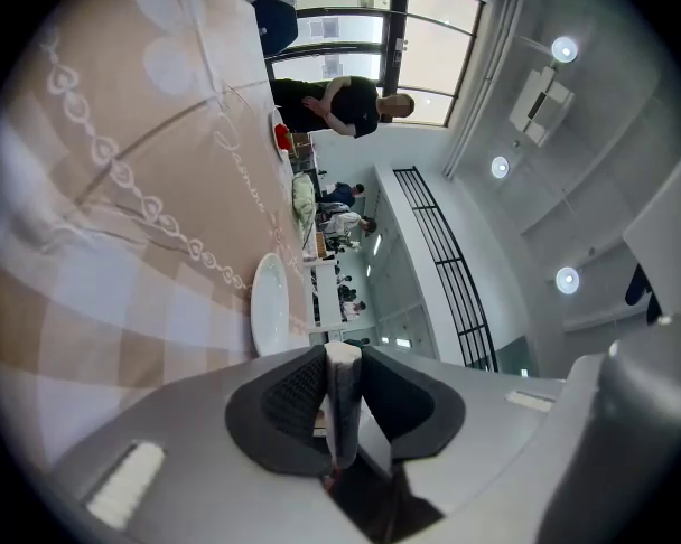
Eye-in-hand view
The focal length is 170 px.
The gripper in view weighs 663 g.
Depth of the point at (442, 356) from the viewer in metres?
Answer: 2.6 m.
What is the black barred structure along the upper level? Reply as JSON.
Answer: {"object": "railing"}
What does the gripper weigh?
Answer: 663 g
Depth to the point at (484, 253), please. Answer in metres.
Answer: 3.2 m.
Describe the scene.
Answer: A sideways wide-angle view from a gripper shows a table with a patterned tablecloth and dishes in a large indoor space. A person in dark clothes stands by the table near large windows, and more people are in the background. Round lights hang from the high ceiling, and a railing runs along an upper level.
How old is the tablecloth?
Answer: The photo can't show how old the tablecloth is.
Would you say the white plate at (270, 308) lies more than 0.5 m from where the camera is? (Y/N)
Answer: N.
